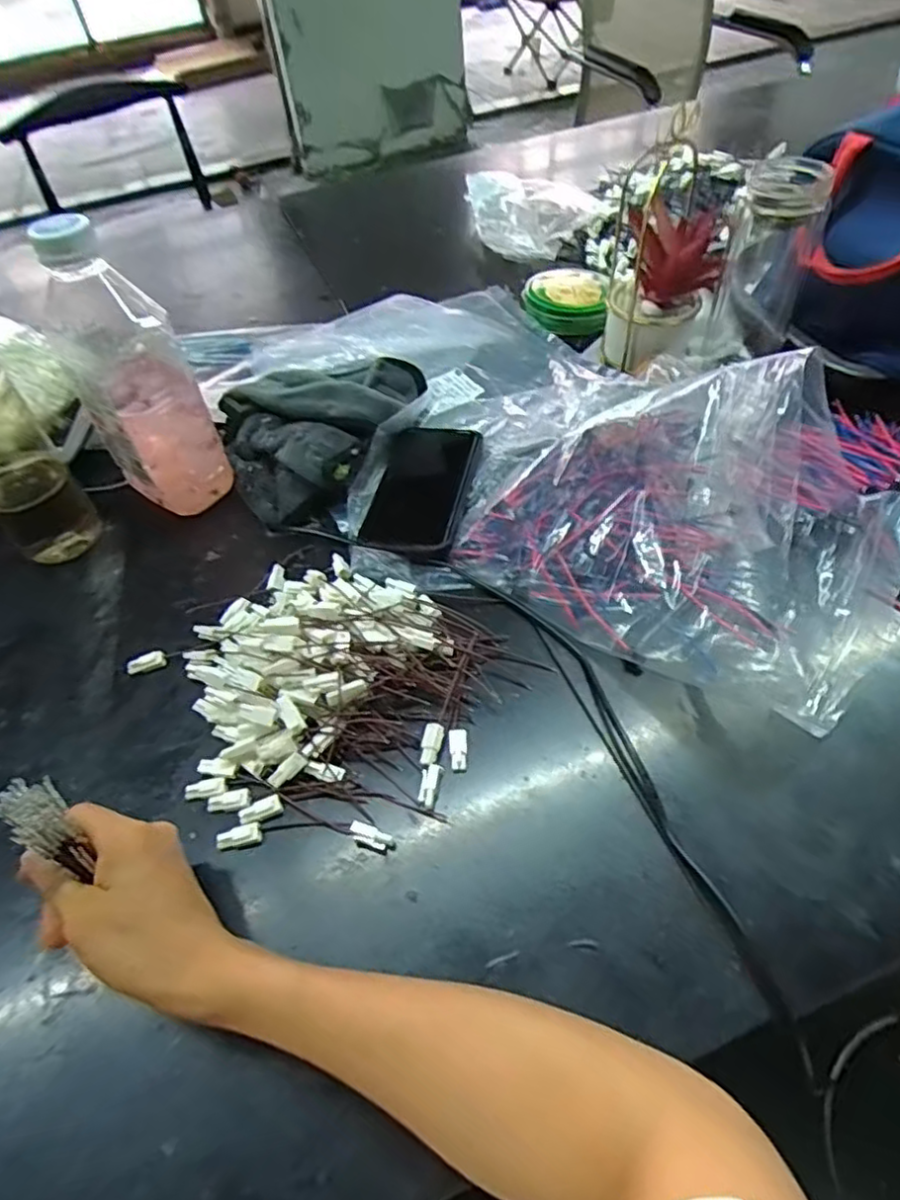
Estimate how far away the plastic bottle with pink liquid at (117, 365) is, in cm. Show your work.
Opposite edges: (47, 217), (206, 510)
Real size ≈ 25.5 cm
Size in the image = √((206 - 47)² + (510 - 217)²) = 333 px
Focal length ≈ 670 px
Depth = focal length × real size / size in the image = 670 × 25.5 / 333 = 51.3 cm
